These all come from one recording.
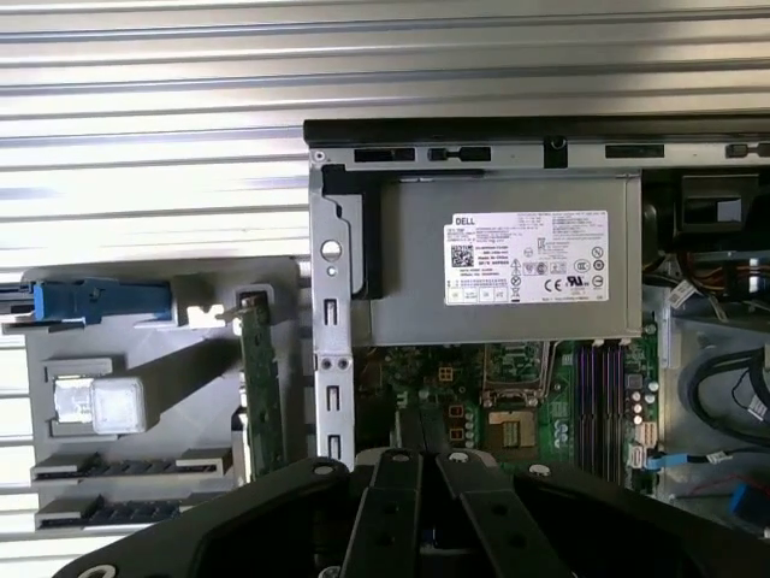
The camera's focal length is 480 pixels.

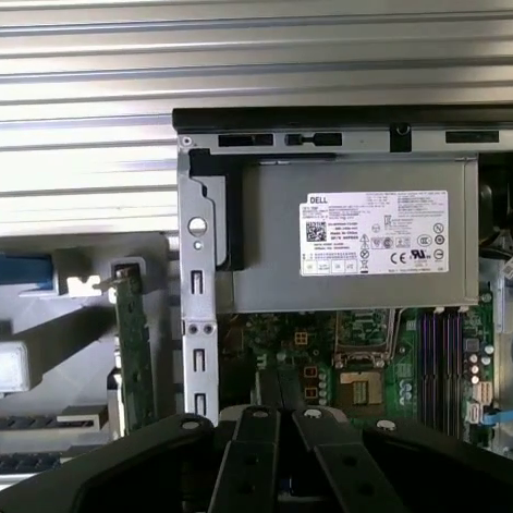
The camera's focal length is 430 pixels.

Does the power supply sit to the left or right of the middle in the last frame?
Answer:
right
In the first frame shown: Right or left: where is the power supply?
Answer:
right
